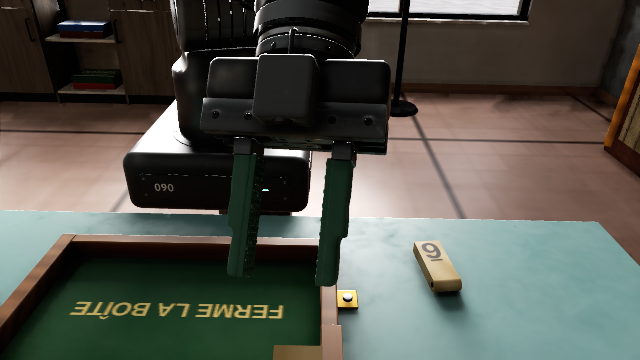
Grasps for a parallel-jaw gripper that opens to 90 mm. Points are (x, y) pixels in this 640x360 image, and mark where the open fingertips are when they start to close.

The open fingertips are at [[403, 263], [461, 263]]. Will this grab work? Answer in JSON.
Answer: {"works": true}

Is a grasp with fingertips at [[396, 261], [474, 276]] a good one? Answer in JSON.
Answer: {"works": true}

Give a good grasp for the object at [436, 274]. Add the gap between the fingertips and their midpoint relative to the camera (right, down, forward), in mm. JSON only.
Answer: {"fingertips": [[412, 270], [459, 267]], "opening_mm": 53, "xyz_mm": [126, 96, 482]}

